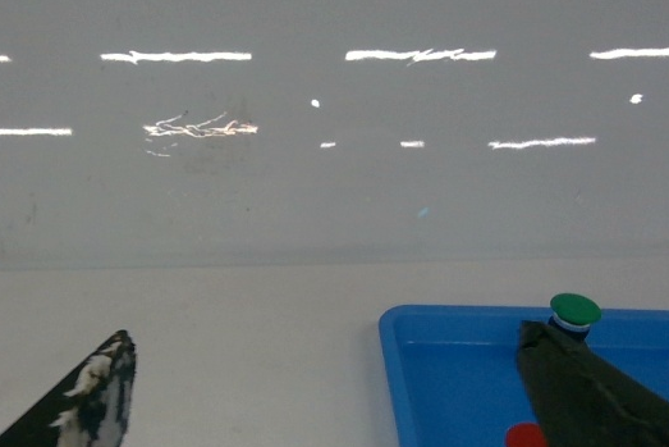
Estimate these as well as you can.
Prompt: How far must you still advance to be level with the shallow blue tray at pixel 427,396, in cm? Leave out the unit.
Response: 23.3

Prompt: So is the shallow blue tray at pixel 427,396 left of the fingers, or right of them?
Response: right

